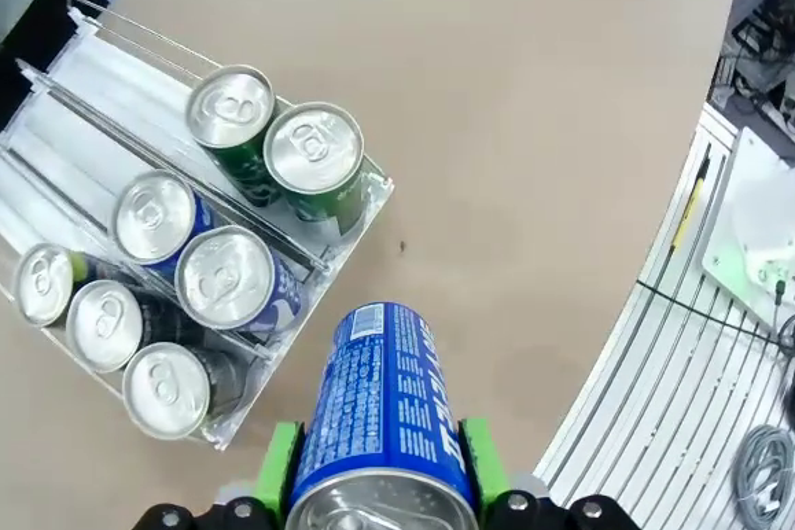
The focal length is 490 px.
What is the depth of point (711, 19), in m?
0.44
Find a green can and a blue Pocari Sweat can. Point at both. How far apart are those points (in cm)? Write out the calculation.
Green can: pixel (313, 150), depth ≈ 24.9 cm
Blue Pocari Sweat can: pixel (379, 527), depth ≈ 10.9 cm
Offset across the image ≈ 13.5 cm
Depth offset = 24.9 - 10.9 = 14.0 cm
Straight-line distance = √(offset across the image² + depth offset²) = √(13.5² + 14.0²) = 19.4 cm
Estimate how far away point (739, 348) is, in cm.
53.0
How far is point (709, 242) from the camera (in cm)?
54.1
